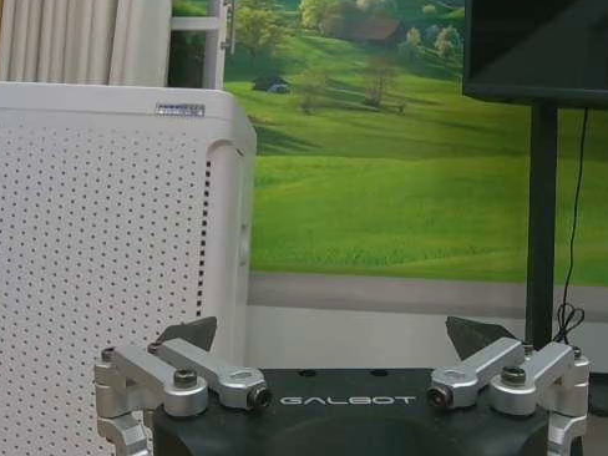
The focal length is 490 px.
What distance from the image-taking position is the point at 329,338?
118.0 centimetres

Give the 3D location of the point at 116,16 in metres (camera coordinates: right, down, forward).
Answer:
(-0.419, -0.472, 1.080)

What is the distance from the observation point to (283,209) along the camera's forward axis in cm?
119.2

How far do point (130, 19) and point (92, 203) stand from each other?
1.914ft

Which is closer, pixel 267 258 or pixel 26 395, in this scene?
pixel 26 395

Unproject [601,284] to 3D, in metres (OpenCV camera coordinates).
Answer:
(0.696, 0.133, 1.144)

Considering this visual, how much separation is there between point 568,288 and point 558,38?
57.3cm

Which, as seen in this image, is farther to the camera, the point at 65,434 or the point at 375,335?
the point at 375,335

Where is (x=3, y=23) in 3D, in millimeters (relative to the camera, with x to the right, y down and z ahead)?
(-670, -456, 1074)

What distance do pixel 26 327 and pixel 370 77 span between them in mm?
898

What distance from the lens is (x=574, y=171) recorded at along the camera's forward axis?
1153mm

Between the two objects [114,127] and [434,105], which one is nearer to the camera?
[114,127]

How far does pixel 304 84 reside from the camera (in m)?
1.197

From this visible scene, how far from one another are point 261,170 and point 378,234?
12.70 inches

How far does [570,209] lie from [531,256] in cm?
21.3

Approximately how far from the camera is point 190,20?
1.217 metres

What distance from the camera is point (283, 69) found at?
3.939ft

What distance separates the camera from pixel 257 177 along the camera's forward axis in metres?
1.193

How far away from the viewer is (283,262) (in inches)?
46.81

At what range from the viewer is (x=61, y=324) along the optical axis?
0.685 meters

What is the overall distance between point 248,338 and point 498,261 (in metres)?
0.624
